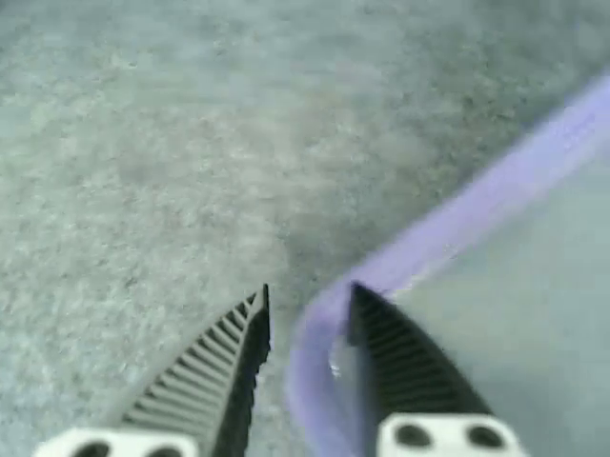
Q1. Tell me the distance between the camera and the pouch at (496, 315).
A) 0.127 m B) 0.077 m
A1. A) 0.127 m

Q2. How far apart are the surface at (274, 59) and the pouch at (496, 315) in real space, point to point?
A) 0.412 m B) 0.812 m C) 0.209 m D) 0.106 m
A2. D) 0.106 m

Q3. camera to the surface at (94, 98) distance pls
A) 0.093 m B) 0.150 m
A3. B) 0.150 m

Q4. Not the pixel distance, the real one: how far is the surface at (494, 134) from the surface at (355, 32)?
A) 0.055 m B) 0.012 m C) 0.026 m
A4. A) 0.055 m

